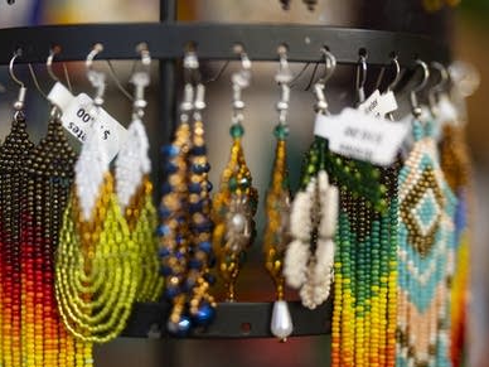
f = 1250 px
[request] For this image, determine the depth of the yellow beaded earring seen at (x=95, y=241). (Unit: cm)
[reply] ~39.2cm
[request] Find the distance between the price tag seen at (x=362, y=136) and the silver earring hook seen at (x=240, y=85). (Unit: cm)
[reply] ~4.1cm
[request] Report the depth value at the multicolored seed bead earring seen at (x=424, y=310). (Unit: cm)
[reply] ~42.9cm
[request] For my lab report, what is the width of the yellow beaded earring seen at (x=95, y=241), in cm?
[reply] ~2.3cm
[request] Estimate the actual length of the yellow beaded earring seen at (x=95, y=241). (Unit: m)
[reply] ~0.093m
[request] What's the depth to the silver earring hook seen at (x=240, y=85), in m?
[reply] ~0.391m
